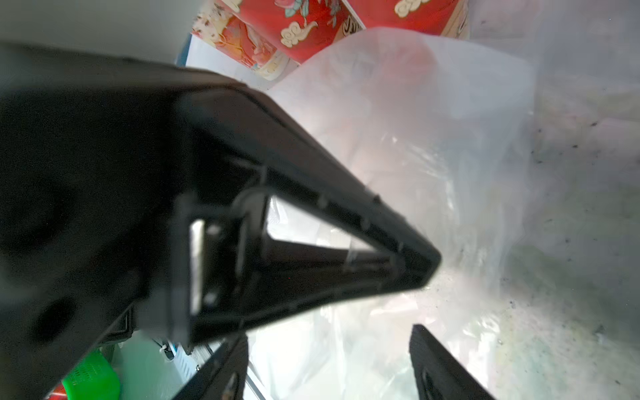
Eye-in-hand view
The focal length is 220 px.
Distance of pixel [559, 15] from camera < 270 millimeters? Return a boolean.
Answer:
True
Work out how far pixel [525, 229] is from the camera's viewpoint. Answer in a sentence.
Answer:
It's roughly 145 millimeters from the lens.
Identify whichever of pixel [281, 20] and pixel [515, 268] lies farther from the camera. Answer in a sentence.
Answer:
The farther one is pixel [281, 20].
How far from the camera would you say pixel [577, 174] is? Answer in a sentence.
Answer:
It's roughly 133 millimeters from the lens.
